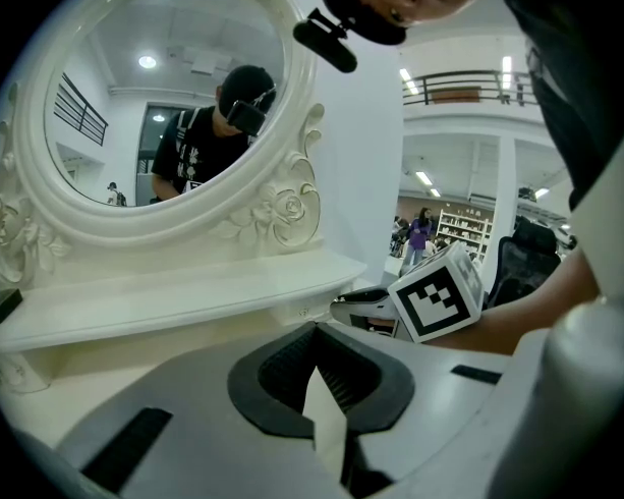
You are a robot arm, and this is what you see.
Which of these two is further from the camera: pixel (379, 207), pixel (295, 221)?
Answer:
pixel (379, 207)
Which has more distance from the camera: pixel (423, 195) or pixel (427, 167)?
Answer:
pixel (423, 195)
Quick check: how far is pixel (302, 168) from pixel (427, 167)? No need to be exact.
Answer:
about 405 cm
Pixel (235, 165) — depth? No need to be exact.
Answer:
about 19 cm
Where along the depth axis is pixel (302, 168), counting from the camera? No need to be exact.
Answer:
about 27 cm
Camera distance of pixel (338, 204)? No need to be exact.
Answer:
about 39 cm
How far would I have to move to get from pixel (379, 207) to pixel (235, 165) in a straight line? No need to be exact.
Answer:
about 52 cm
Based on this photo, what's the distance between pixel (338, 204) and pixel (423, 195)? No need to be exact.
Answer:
about 472 cm
